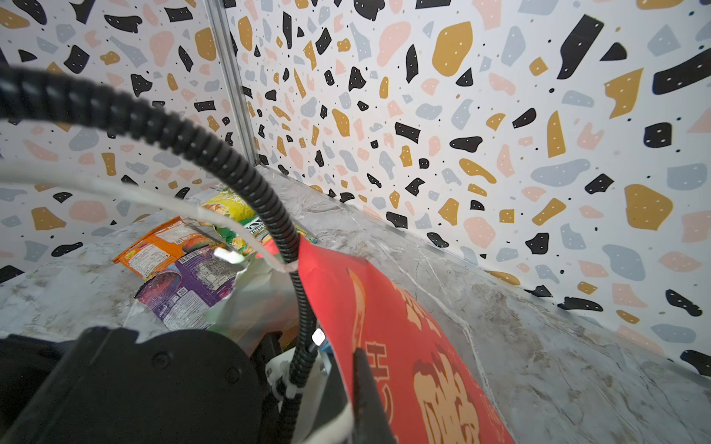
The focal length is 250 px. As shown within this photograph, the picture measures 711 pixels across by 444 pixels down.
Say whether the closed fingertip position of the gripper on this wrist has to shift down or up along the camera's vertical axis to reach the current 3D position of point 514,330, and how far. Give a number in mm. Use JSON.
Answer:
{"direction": "down", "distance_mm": 109}

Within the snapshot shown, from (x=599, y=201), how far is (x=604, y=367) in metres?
0.215

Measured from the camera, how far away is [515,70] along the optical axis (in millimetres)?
335

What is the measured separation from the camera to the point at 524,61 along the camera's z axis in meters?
0.325

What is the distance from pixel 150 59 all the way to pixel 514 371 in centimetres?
88.1

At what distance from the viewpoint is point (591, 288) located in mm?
398

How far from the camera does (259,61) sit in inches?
24.27

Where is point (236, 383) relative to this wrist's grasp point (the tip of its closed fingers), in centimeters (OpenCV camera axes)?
(-4.6, 1.0, 0.4)

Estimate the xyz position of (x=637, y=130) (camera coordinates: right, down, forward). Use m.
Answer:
(0.338, -0.099, 0.291)

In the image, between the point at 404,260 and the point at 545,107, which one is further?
the point at 404,260

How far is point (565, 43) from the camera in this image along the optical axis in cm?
29.6

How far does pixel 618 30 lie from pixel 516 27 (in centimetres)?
9.9

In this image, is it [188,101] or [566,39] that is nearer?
[566,39]

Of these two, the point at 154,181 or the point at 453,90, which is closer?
the point at 453,90

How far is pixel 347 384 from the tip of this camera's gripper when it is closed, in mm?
23

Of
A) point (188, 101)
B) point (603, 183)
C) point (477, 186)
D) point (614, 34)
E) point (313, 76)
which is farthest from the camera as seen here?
point (188, 101)

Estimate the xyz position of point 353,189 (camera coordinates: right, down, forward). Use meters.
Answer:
(0.010, -0.072, 0.624)

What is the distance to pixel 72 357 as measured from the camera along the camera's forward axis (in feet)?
0.254

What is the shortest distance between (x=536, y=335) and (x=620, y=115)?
29.4cm

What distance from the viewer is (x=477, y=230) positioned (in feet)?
1.556

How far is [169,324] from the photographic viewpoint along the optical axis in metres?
0.374

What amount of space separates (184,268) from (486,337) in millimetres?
493

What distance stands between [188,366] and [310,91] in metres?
0.570

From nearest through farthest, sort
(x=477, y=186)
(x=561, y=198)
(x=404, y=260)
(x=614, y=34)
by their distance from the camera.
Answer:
(x=614, y=34)
(x=561, y=198)
(x=477, y=186)
(x=404, y=260)

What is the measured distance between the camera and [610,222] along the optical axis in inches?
13.62

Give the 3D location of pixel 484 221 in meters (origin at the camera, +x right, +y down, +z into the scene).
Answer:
(0.247, 0.001, 0.457)

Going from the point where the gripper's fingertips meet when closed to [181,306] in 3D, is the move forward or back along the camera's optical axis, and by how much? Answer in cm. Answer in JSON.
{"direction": "forward", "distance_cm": 28.4}
